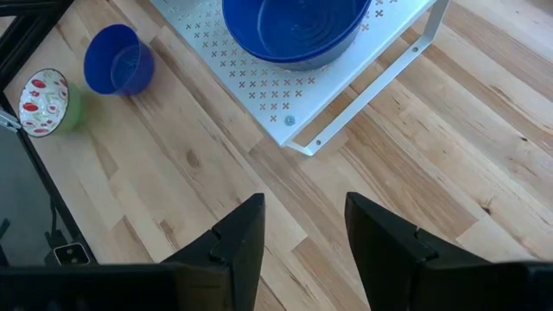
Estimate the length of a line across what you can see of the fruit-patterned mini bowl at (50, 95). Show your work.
Physical size ≈ 11.6 cm
Opposite edges: (50, 68), (50, 133)
Apparent size = 133 - 68 = 65 px
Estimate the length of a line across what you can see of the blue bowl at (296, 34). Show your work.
Physical size ≈ 9.5 cm
Opposite edges: (232, 34), (355, 34)
Apparent size = 355 - 232 = 123 px
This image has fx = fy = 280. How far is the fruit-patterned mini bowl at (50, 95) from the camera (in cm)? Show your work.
Distance from the camera = focal length · physical size / apparent size = 280 · 11.6 / 65 = 50.0 cm
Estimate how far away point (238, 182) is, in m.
0.41
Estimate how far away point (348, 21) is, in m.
0.23
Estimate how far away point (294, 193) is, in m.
0.38
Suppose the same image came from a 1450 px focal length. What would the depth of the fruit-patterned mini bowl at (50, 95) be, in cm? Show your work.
Distance from the camera = focal length · physical size / apparent size = 1450 · 11.6 / 65 = 258.8 cm
